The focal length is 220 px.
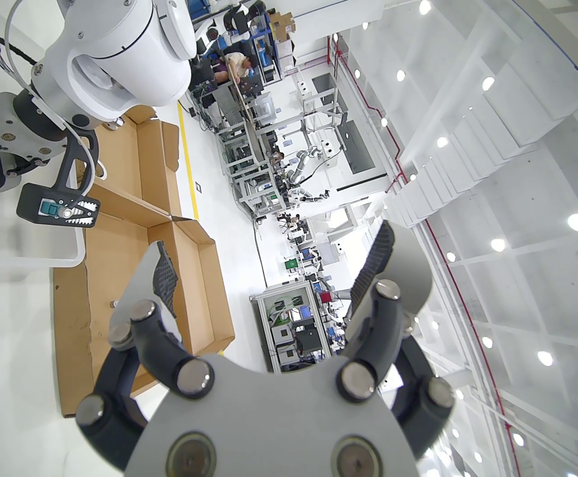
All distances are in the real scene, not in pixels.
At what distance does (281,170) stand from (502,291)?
4.60m

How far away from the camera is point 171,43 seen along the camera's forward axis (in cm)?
19.3

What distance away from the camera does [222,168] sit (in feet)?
12.09

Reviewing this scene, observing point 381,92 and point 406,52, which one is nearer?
point 406,52

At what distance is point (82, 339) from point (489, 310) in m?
5.94

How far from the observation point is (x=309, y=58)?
5939 millimetres

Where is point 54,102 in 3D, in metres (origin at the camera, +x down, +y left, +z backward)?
(-0.119, 0.211, -0.188)

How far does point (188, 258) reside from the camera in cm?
58.8

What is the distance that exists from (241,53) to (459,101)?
141.45 inches

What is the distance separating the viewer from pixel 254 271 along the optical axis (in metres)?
3.61

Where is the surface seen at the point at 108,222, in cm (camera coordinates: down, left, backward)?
(-1.4, 33.1, -41.1)

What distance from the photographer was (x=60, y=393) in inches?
9.51

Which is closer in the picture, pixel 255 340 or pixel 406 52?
pixel 255 340

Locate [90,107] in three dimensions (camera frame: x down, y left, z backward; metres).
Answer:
(-0.119, 0.183, -0.200)

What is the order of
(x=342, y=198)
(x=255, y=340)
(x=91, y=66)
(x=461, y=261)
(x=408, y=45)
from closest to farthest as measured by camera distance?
(x=91, y=66), (x=255, y=340), (x=408, y=45), (x=461, y=261), (x=342, y=198)

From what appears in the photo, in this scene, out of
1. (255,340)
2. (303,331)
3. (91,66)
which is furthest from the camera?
(303,331)

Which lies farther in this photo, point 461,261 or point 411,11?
point 461,261

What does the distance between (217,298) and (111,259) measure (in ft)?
1.14

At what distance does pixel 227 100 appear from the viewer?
357.0 centimetres

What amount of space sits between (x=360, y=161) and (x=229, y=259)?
4766 millimetres

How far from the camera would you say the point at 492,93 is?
223.1 centimetres

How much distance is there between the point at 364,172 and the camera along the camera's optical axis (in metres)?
5.83

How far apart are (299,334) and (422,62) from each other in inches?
195.39
